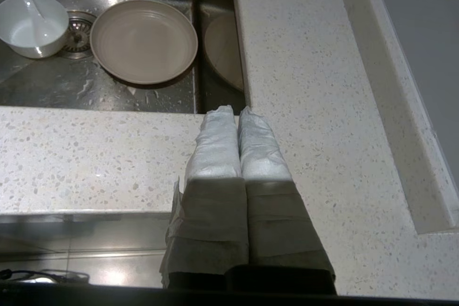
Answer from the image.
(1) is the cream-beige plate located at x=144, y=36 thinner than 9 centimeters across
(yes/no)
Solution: No
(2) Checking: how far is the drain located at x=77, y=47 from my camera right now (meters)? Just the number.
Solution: 0.572
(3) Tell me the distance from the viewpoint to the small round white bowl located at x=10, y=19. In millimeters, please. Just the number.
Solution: 530
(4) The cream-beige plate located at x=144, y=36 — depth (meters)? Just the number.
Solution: 0.603
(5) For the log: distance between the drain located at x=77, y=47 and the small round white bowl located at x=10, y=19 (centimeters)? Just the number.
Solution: 11.6
